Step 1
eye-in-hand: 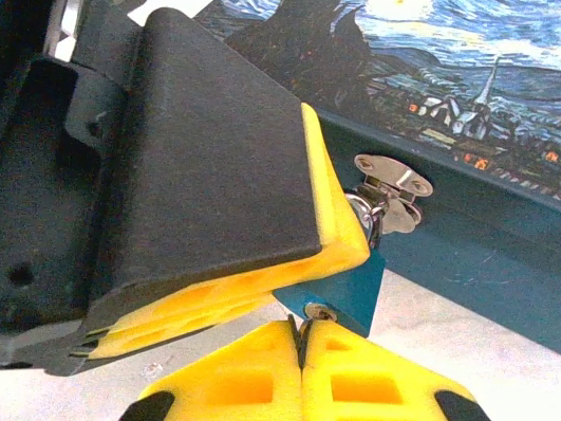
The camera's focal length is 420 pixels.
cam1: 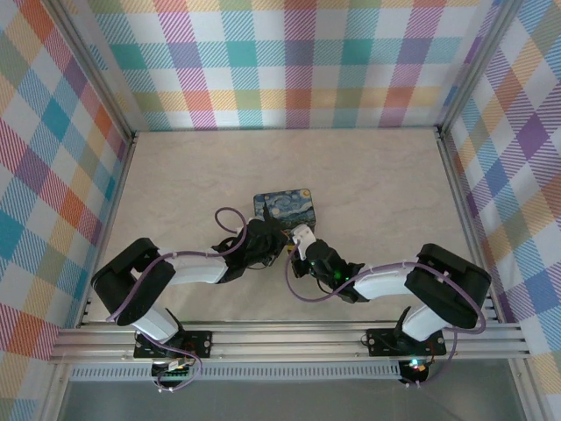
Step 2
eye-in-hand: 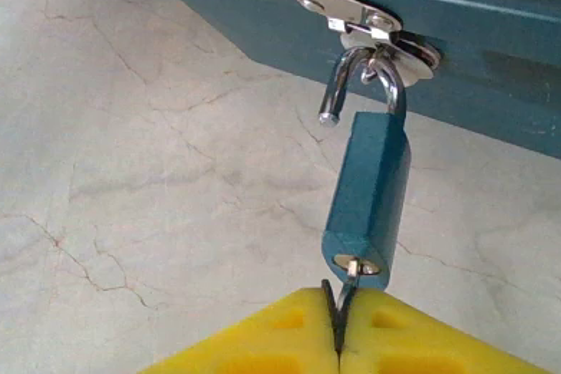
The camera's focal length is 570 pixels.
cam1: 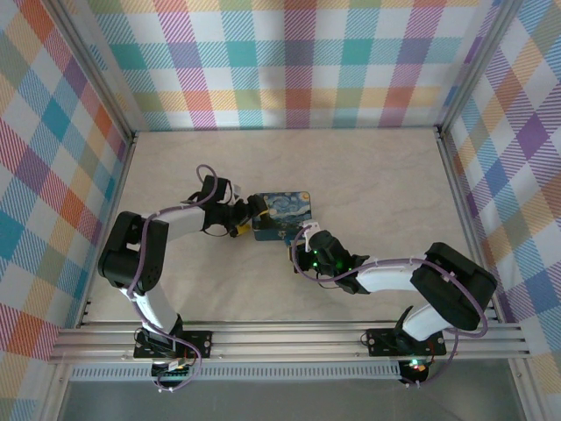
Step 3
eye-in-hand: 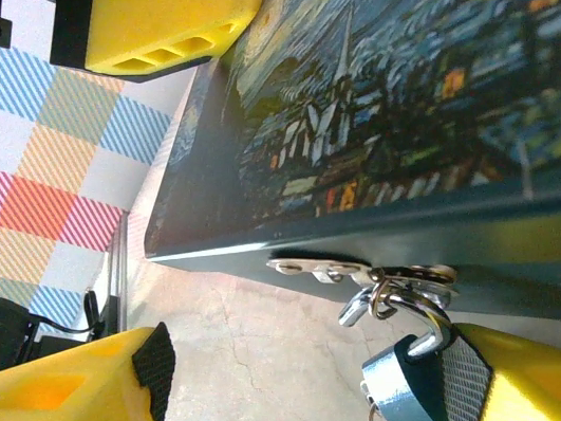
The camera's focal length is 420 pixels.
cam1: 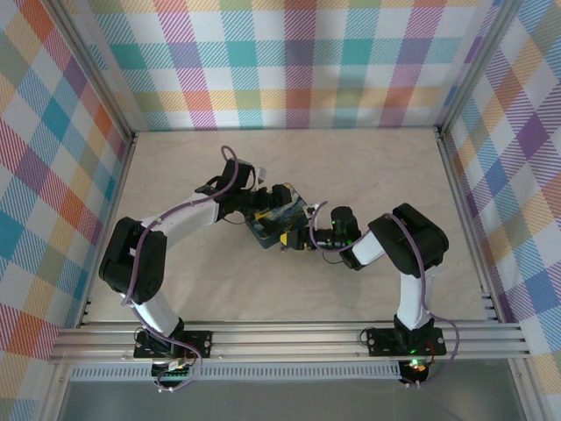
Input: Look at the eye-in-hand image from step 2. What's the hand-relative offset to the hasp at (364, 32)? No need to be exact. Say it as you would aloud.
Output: right one centimetre; up four centimetres; forward four centimetres
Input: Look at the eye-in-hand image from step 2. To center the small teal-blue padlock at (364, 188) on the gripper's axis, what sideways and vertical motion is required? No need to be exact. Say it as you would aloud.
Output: right zero centimetres; up two centimetres
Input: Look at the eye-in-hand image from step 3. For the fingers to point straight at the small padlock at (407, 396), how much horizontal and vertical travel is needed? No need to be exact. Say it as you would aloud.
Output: right two centimetres; down one centimetre
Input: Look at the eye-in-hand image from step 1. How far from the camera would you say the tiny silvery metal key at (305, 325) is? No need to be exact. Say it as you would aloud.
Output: nine centimetres
